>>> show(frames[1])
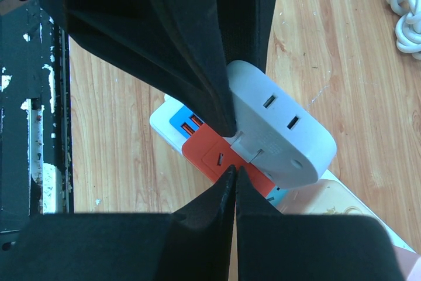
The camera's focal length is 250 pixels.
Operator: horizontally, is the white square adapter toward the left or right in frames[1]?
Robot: right
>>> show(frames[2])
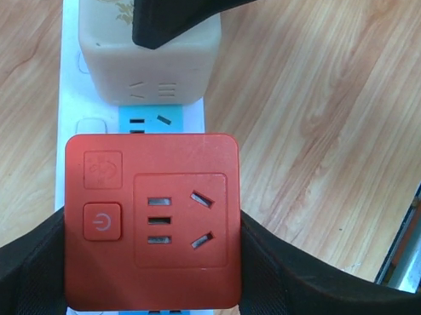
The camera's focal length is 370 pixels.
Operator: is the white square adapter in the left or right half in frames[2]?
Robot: left
